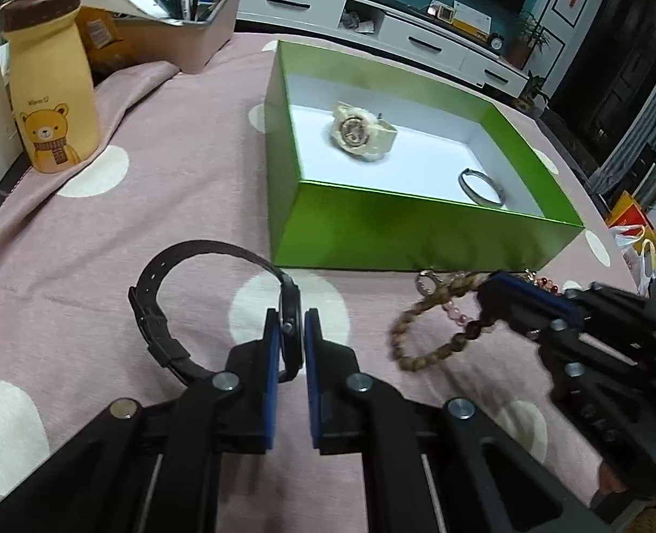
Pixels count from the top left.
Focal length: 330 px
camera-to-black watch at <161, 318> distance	0.12 meters.
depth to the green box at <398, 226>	0.19 meters.
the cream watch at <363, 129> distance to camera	0.27 meters.
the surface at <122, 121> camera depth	0.24 meters.
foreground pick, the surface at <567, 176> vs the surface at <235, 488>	The surface at <235, 488>.
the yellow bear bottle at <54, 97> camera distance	0.14 meters.
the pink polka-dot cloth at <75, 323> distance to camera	0.14 meters.
